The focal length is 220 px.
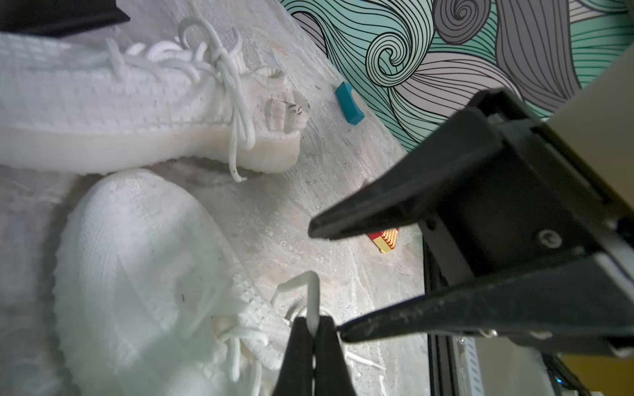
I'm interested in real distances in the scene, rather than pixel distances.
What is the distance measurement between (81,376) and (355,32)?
648 mm

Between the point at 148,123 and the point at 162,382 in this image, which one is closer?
the point at 162,382

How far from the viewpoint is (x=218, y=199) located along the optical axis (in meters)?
0.197

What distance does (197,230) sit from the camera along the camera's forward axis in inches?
5.76

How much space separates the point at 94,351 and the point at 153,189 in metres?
0.082

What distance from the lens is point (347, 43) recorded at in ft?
1.769

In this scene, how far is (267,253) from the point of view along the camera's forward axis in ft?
0.678

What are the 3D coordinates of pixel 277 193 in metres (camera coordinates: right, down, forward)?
(-0.038, -0.009, 0.244)

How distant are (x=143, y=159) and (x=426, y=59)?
60.3 cm

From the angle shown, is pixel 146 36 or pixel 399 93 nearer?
pixel 146 36

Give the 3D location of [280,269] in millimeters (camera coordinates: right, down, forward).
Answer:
(-30, 59, 208)

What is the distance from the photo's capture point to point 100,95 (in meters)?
0.120

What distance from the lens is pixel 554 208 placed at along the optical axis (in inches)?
3.13

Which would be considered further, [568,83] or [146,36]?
[568,83]

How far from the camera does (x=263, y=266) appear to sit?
0.652ft

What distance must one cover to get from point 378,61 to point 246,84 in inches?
19.51

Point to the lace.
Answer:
(313,298)

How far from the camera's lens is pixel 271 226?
0.727 ft
